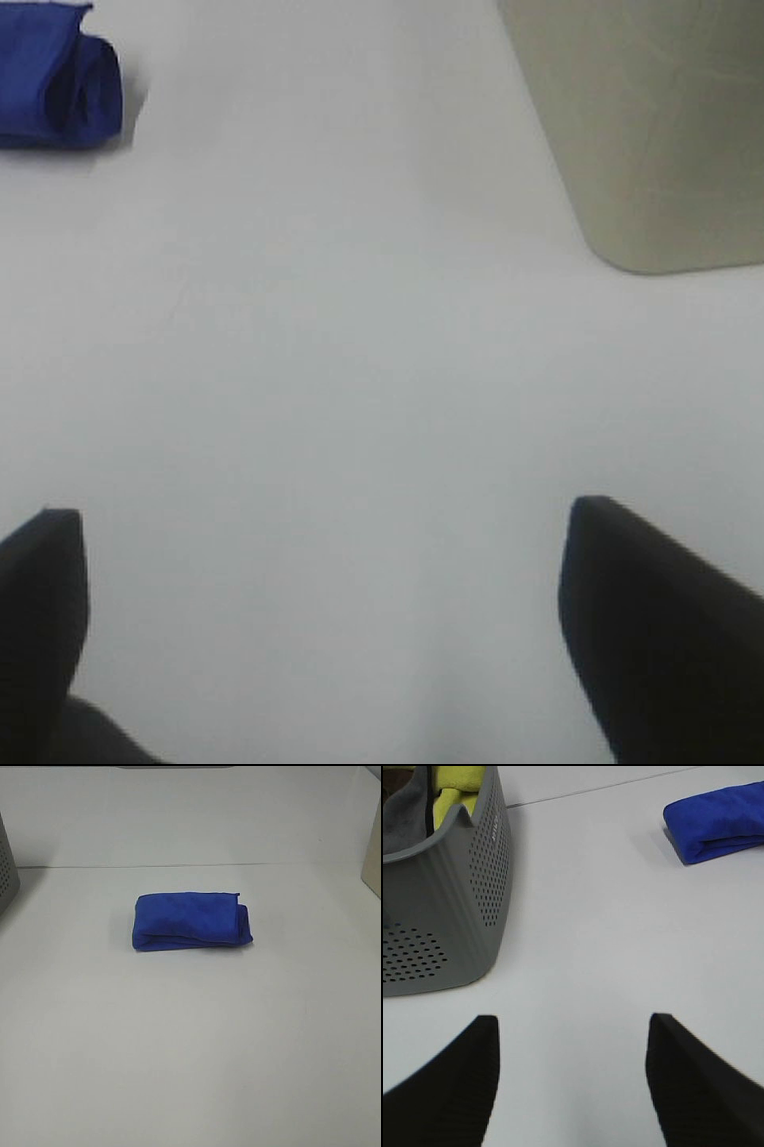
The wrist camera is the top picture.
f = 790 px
Prompt: Is the beige box located at [675, 129] to the gripper's left or to its right? Tell me briefly.
Response: Confirmed: right.

Prompt: Up or down in my own frame, to aim at the beige box located at [675, 129]? Tell me briefly.
Response: Needs to go up.

Prompt: depth from camera for the beige box located at [675, 129]
Tell me briefly.
Response: Roughly 13.1 in from the viewpoint.

